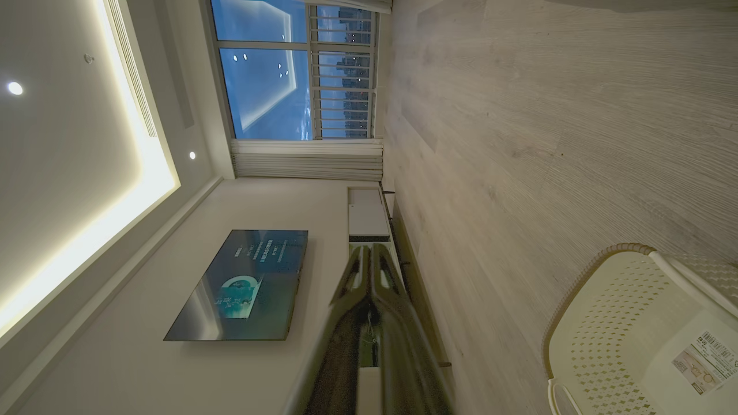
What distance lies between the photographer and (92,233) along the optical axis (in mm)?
2427

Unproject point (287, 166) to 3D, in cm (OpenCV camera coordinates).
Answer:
(-114.0, -58.9, 404.5)

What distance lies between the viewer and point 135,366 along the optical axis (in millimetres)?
1663

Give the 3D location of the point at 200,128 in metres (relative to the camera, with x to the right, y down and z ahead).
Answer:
(-2.287, -1.083, 3.883)

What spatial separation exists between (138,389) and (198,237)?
4.963ft

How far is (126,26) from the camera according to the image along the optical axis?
2749mm

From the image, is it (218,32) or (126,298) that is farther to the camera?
(218,32)

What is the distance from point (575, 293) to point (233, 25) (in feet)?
15.677

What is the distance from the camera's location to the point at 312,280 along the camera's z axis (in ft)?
7.454

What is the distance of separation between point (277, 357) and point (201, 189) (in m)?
2.945

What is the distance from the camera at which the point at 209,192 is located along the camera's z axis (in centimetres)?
370.5

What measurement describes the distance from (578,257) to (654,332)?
0.209m

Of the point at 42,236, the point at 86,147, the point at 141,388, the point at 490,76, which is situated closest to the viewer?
the point at 490,76

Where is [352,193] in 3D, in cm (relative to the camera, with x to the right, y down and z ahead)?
(-15.4, -14.4, 282.6)

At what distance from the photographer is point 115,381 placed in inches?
62.37

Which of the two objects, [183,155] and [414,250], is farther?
[183,155]

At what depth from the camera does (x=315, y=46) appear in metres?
3.843

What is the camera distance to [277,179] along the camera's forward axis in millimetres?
4069

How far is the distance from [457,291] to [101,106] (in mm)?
3488

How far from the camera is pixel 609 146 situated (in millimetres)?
553

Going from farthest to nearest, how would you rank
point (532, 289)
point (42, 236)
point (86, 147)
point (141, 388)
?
point (86, 147)
point (42, 236)
point (141, 388)
point (532, 289)

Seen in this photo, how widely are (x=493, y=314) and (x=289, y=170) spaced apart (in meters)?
3.552

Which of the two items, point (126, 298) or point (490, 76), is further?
point (126, 298)
